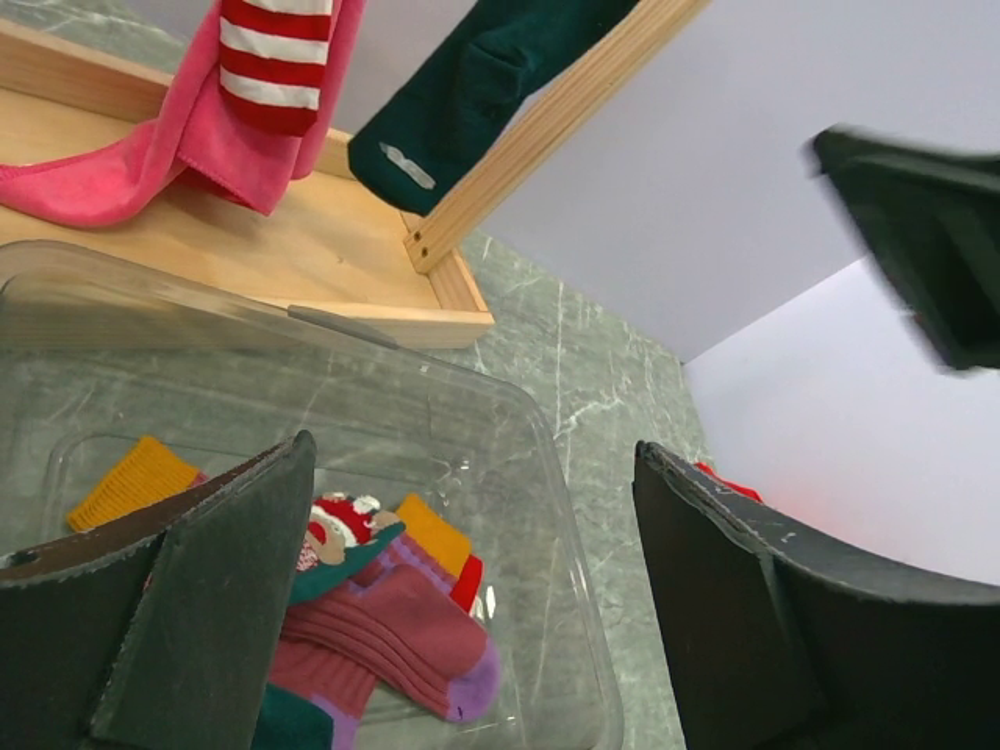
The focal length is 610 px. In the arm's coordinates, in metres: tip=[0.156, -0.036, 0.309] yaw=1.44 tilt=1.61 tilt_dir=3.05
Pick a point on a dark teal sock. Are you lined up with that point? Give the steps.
Dark teal sock: pixel (289, 722)
Where the gripper would land if it went straight down: (87, 699)
Offset right in the image ≈ 0.084 m
Offset up in the image ≈ -0.007 m
Image right, in the arm's axes = (cos(yaw), sin(yaw)) = (cos(1.44), sin(1.44)) = (0.130, 0.991)
Image up, in the arm's axes = (-sin(yaw), cos(yaw)) = (-0.991, 0.130)
Move = offset right × image right + offset up × image up = 0.084 × (0.130, 0.991) + (-0.007) × (-0.991, 0.130) = (0.018, 0.082) m
Target = tip + move = (0.156, -0.036) + (0.018, 0.082) = (0.174, 0.046) m
Length of the move = √(0.018² + 0.082²) = 0.084 m
Lined up (within 0.02 m)? 0.084 ≥ 0.02, so no
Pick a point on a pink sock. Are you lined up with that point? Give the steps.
Pink sock: pixel (199, 139)
Where the gripper would land if it went straight down: (87, 699)
Offset right in the image ≈ -0.102 m, after correcting for the viewing angle (in raw pixels, the point is right of the landing spot)
Offset up in the image ≈ 0.335 m
Image right, in the arm's axes = (cos(yaw), sin(yaw)) = (cos(1.44), sin(1.44)) = (0.130, 0.991)
Image up, in the arm's axes = (-sin(yaw), cos(yaw)) = (-0.991, 0.130)
Move = offset right × image right + offset up × image up = -0.102 × (0.130, 0.991) + 0.335 × (-0.991, 0.130) = (-0.345, -0.058) m
Target = tip + move = (0.156, -0.036) + (-0.345, -0.058) = (-0.189, -0.094) m
Length of the move = √((-0.345)² + (-0.058)²) = 0.350 m
Lined up (within 0.02 m)? 0.350 ≥ 0.02, so no
